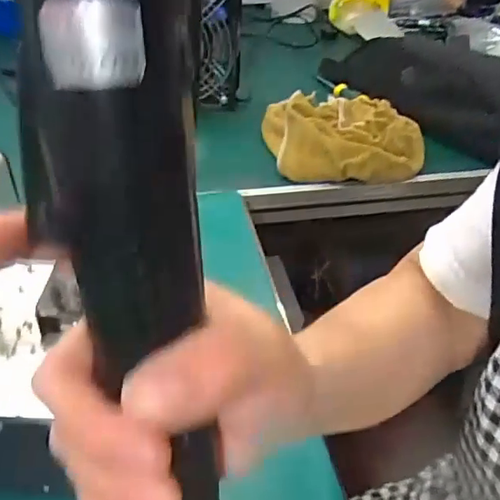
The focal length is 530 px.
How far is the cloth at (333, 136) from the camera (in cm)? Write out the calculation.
Endpoints: (262, 136), (423, 136)
True size ≈ 17.4 cm
Size in the image = 423 − 262 = 161 px
Depth = focal length × true size / size in the image = 530 × 17.4 / 161 = 57.3 cm
